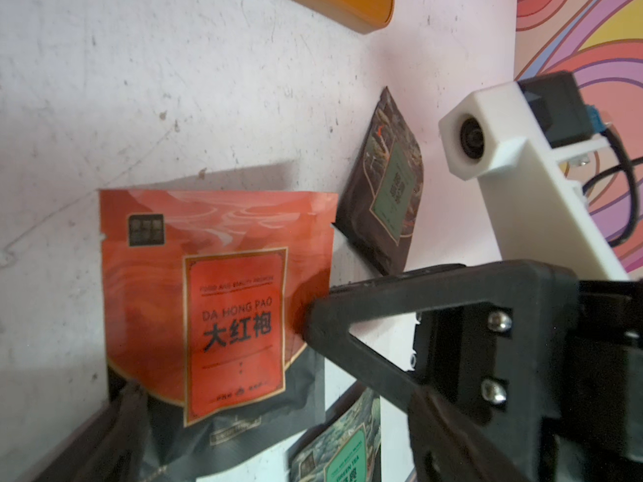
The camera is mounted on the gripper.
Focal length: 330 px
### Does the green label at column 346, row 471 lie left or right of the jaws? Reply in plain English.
Compared with the jaws, the green label at column 346, row 471 is off to the right.

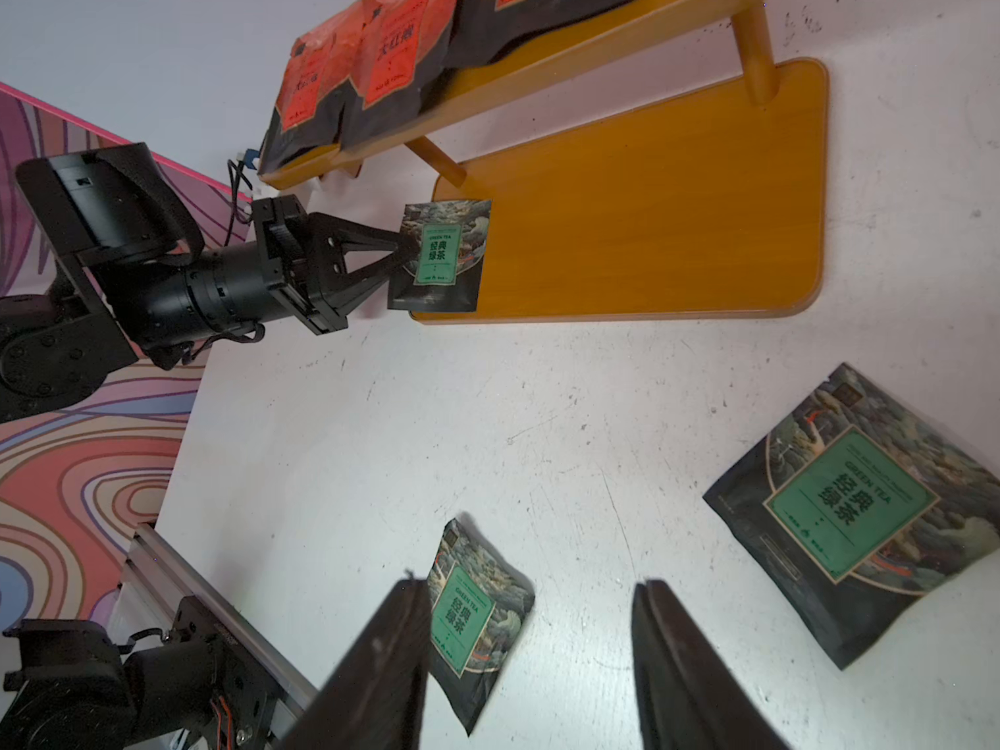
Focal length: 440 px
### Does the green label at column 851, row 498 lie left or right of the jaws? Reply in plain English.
Compared with the jaws, the green label at column 851, row 498 is off to the right.

